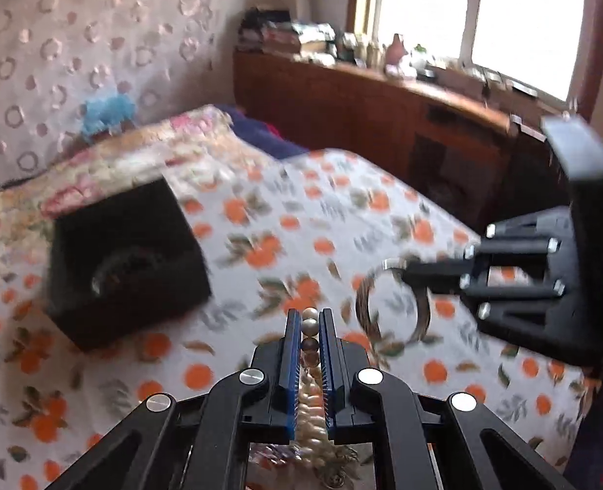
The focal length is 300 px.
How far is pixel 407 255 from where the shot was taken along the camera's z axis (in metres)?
0.298

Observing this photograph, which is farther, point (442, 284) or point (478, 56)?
point (478, 56)

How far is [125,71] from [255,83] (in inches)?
35.43

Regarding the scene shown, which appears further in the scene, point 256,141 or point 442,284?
point 256,141

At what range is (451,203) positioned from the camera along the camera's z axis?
4.604 feet

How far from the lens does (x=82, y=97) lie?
1345 mm

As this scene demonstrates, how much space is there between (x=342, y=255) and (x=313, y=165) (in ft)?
0.578

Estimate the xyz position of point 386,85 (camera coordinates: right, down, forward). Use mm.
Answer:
(376, -716, 1181)

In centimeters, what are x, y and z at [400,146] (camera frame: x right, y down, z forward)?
(45.5, -45.2, 128.2)

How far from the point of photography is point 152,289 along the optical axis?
19.5cm

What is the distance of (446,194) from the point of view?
143.2 cm

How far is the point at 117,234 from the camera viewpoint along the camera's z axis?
0.266 meters

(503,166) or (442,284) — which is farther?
(503,166)

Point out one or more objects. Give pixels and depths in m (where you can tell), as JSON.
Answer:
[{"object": "pearl necklace", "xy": [311, 410]}, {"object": "wooden dresser", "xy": [384, 106], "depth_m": 1.241}, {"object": "cuff bracelet", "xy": [423, 317]}, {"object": "black box", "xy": [125, 326], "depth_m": 0.199}]

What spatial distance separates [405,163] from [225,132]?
2.694 feet

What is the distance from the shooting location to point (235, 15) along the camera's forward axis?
65.32 inches

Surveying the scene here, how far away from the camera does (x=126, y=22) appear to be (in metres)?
1.235

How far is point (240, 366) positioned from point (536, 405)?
0.830 feet
